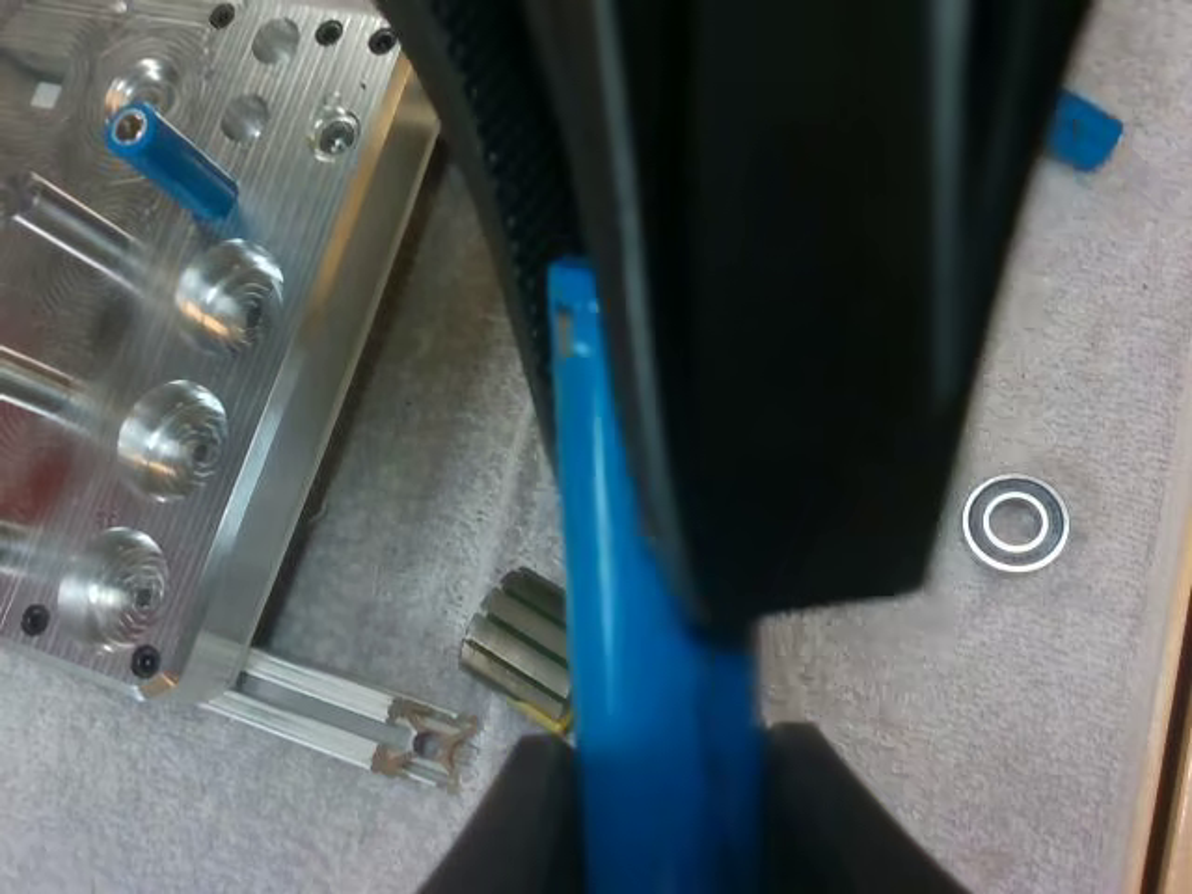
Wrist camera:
is the blue cylinder located at (x=142, y=138) thinner than 3 cm across
(yes/no)
yes
Camera-to-blue cylinder located at (x=142, y=138) range (centimeters)? Round it.
34
From the image, estimate how long the blue cylinder located at (x=142, y=138) really is. Answer in centimeters. Round it.
5
